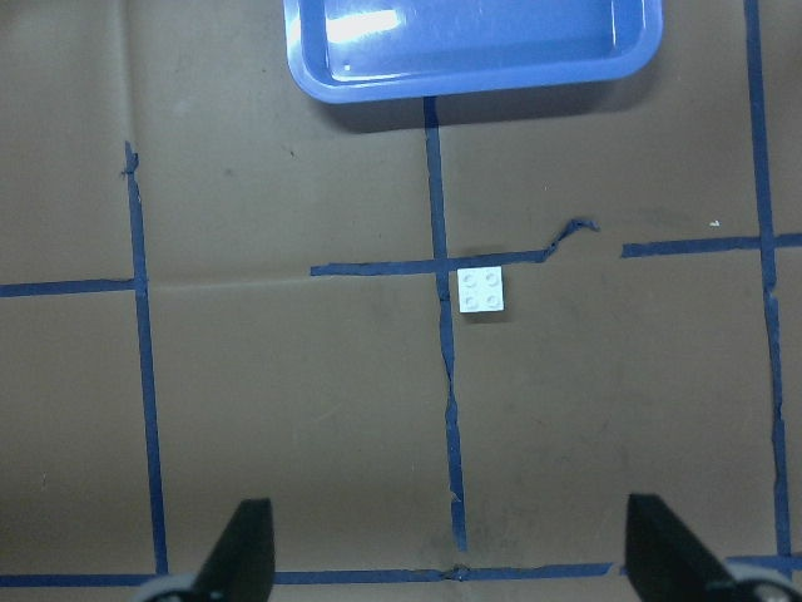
> Quick check: fingertips to the white block located at column 480, row 282, along the approach axis, how far?
10.7 inches
> Is the white block located at column 480, row 282 to the gripper's left or to its right?
Right
